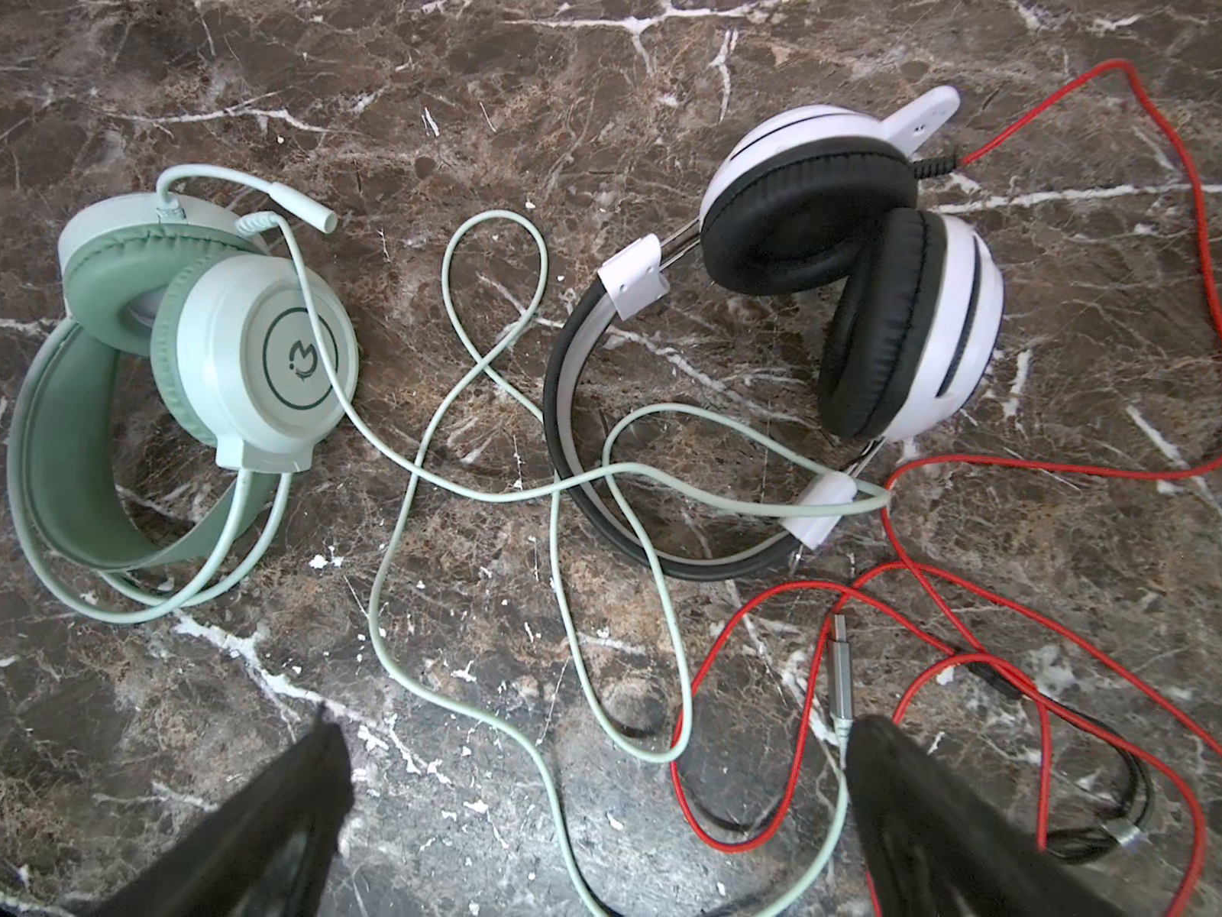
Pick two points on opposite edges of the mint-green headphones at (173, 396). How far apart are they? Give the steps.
Real size ≈ 17.3 cm
Endpoints: (34, 360), (324, 436)
Size in pixels = √((324 − 34)² + (436 − 360)²) = 300 px
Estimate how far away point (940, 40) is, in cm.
33.3
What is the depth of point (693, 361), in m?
0.308
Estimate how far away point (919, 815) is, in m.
0.074
